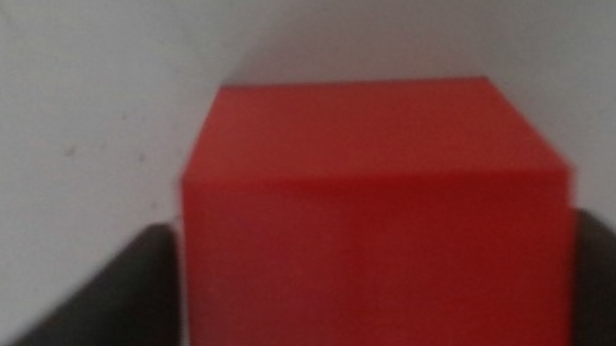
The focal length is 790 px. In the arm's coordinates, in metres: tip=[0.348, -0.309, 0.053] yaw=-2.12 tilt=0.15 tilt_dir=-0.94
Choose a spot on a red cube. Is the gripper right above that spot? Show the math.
Red cube: pixel (380, 221)
Going straight down, the gripper lands at: (376, 267)
Offset right in the picture ≈ -0.001 m
Offset up in the picture ≈ 0.015 m
Picture right, in the arm's axes = (cos(yaw), sin(yaw)) = (cos(-2.12), sin(-2.12)) = (-0.522, -0.853)
Picture up, in the arm's axes = (-sin(yaw), cos(yaw)) = (0.853, -0.522)
Move = offset right × picture right + offset up × picture up = -0.001 × (-0.522, -0.853) + 0.015 × (0.853, -0.522) = (0.013, -0.007) m
Goal = tip + move = (0.348, -0.309) + (0.013, -0.007) = (0.361, -0.316) m
Length of the move = √(0.013² + (-0.007)²) = 0.015 m
Lined up (within 0.02 m)? 0.015 < 0.02, so yes
